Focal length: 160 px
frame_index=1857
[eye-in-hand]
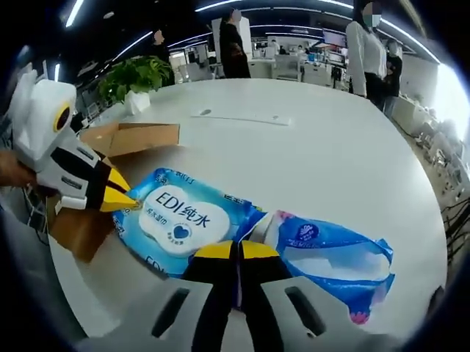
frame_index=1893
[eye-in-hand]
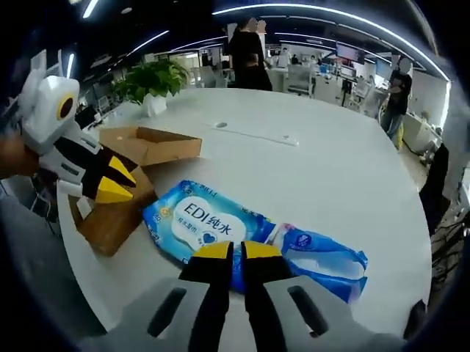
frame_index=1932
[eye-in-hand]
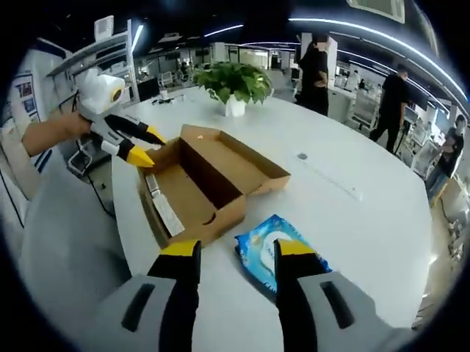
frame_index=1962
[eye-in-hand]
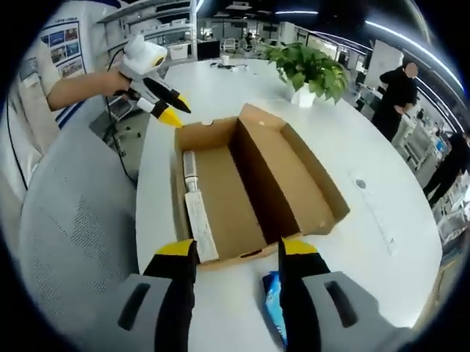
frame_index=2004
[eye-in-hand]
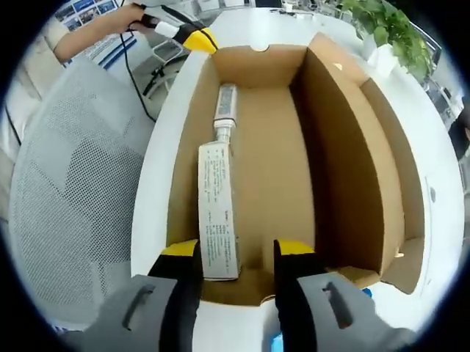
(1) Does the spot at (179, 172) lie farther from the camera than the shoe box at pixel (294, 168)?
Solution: No.
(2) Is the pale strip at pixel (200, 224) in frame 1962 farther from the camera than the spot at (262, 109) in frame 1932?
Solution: No.
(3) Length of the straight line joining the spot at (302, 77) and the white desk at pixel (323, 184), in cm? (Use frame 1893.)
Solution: 288.3
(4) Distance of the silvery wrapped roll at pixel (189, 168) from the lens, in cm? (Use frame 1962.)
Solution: 32.3
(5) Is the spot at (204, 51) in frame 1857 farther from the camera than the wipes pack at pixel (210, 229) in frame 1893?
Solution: Yes.
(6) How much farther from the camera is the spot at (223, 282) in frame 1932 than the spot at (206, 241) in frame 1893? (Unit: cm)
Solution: 4.8
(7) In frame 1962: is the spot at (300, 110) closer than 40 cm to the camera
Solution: No.
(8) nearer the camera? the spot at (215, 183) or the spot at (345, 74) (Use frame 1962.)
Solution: spot at (215, 183)
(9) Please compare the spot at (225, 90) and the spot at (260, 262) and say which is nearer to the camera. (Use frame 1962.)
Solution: spot at (260, 262)
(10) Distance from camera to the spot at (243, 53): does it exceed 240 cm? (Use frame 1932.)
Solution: Yes.
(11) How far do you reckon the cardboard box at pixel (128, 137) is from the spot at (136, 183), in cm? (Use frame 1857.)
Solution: 10.1
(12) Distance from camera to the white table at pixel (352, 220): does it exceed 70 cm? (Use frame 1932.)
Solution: No.
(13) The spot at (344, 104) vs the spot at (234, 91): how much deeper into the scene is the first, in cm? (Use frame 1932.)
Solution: 160.0
